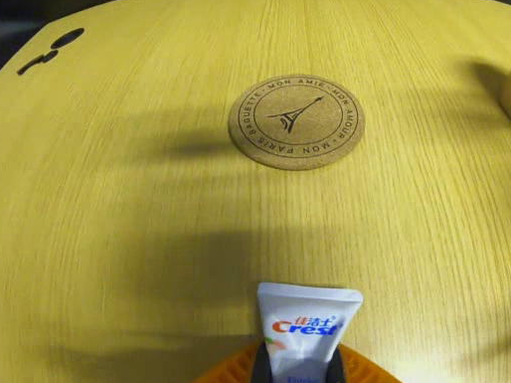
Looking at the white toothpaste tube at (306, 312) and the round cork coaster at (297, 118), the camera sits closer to the white toothpaste tube.
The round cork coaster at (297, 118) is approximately 8.5 cm in width.
